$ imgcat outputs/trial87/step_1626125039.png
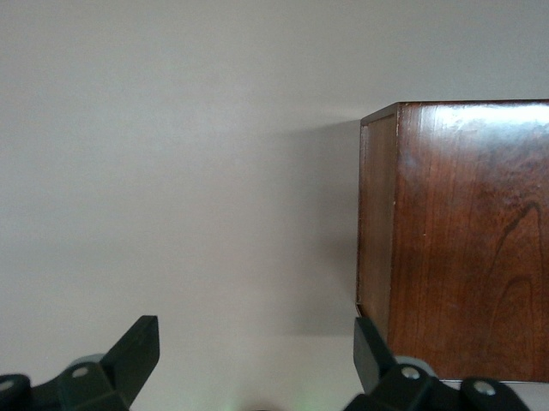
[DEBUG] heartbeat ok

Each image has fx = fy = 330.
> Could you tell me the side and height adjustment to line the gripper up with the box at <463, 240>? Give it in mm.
228 right; 6 up
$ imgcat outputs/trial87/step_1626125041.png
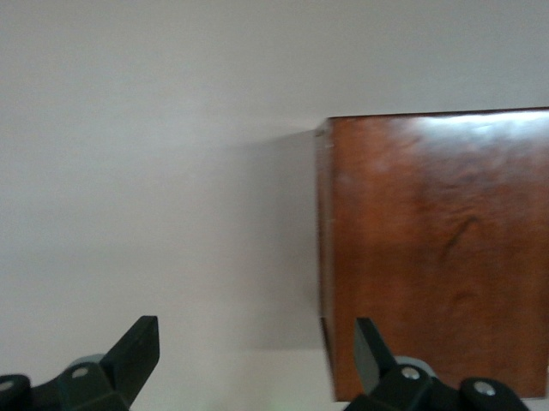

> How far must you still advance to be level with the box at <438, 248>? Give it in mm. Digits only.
210
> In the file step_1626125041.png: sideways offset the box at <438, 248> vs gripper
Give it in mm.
192 right
